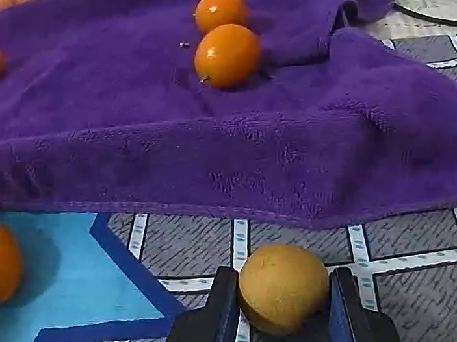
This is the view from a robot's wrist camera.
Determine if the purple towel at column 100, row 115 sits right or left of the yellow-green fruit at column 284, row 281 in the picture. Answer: Left
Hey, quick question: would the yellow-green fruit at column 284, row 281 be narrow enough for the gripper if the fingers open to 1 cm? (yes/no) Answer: No
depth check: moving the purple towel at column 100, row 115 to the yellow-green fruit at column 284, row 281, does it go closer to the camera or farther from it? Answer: Closer
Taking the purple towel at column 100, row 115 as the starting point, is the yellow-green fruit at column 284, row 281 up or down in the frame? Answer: Down
